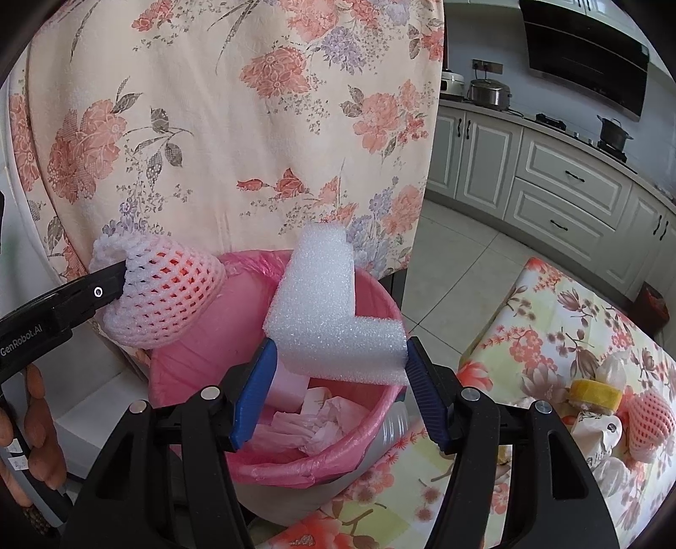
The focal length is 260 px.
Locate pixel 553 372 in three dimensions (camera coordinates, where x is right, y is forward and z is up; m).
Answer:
(0.258, 0.220, -0.112)

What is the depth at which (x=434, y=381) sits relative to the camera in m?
0.08

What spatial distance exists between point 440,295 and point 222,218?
1.06m

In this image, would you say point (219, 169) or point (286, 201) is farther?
point (286, 201)

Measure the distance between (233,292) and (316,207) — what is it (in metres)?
0.17

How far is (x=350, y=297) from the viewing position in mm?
119

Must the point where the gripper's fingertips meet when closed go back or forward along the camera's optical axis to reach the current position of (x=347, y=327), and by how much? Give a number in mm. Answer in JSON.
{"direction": "back", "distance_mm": 22}

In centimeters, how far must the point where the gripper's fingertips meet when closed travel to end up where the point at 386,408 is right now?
6.5

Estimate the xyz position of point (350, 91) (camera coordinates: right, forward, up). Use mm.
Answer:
(16, 316, 279)

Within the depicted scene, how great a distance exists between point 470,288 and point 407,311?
1.202 feet

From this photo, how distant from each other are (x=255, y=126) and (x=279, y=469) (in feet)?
1.10

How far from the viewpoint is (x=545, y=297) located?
1.002ft

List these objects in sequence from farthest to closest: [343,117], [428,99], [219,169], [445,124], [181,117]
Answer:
[445,124], [428,99], [343,117], [219,169], [181,117]

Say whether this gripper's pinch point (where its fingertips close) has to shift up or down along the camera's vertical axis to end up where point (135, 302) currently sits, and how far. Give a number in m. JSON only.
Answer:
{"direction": "up", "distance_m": 0.024}

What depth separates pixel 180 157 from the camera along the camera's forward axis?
8.86 inches

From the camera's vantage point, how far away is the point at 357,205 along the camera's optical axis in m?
0.45

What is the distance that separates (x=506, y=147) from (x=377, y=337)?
1632mm

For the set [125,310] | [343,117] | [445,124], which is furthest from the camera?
[445,124]

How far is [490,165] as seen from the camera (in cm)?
130.4

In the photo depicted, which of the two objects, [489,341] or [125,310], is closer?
[125,310]

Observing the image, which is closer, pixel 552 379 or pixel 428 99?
pixel 552 379

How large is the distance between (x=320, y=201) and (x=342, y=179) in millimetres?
59

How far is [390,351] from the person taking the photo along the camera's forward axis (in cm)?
10.5

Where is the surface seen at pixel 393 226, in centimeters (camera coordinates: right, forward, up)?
(11.7, 55.2, 11.5)

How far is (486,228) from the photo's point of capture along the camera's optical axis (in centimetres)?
153.7

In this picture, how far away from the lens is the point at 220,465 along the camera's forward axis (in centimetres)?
4.8

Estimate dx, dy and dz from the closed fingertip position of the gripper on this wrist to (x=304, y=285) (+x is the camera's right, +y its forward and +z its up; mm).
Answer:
(-18, -6, 33)
